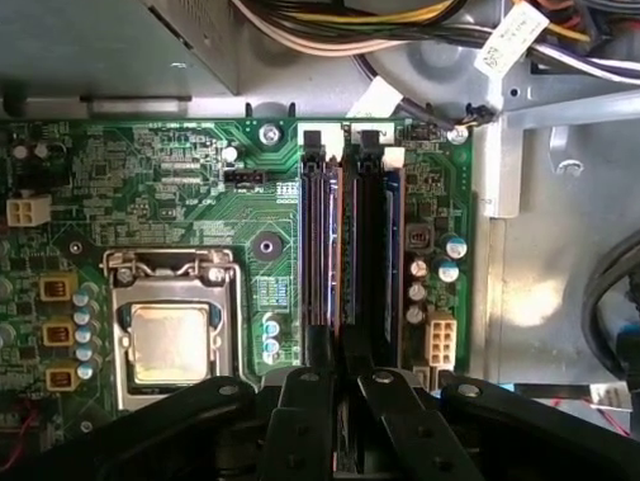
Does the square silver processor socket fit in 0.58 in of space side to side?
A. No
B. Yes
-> A. No
